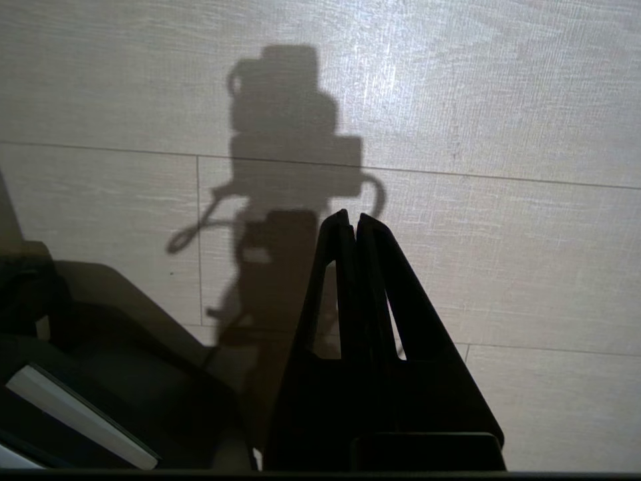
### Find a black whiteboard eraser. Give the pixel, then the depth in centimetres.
I don't see a black whiteboard eraser.

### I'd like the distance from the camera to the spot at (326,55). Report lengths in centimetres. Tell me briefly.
About 39.9 cm from the camera.

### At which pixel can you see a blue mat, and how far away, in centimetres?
I'd need a view that shows the blue mat, and this one doesn't.

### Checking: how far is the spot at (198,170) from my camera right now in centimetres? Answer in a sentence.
It's about 44.0 cm away.

